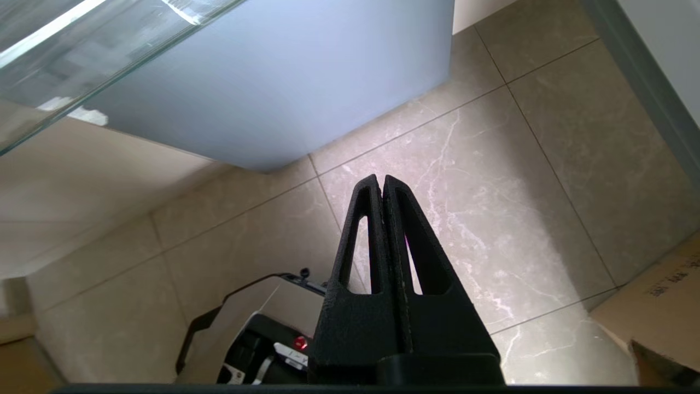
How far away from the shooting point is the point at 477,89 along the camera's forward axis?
1.015m

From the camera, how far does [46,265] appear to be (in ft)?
4.339

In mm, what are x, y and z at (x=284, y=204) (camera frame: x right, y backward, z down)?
(-214, -1128, 27)

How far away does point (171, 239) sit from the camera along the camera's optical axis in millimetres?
1214

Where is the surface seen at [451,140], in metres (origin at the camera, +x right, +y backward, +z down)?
(0.289, -1.023, -0.161)

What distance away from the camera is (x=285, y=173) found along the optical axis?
113.5cm

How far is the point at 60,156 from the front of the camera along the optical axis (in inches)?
29.23

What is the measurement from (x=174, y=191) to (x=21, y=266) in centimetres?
62.8

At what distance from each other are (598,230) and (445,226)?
38.5 cm

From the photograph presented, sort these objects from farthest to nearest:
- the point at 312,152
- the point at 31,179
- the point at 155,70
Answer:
the point at 312,152, the point at 31,179, the point at 155,70

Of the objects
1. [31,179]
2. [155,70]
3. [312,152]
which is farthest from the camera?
[312,152]

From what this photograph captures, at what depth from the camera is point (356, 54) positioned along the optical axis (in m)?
0.692

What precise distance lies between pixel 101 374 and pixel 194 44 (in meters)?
1.307

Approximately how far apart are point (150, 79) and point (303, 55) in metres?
0.249

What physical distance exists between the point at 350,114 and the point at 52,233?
38.74 inches

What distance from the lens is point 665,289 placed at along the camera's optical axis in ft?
2.468

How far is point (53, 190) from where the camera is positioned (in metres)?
0.855

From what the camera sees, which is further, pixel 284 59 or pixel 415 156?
pixel 415 156

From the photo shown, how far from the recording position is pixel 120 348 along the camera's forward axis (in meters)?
1.235

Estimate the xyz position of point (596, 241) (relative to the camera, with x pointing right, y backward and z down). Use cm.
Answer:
(63.5, -91.2, 11.7)

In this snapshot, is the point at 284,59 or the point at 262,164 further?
the point at 262,164

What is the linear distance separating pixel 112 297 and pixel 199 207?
0.472 metres

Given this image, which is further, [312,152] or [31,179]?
[312,152]
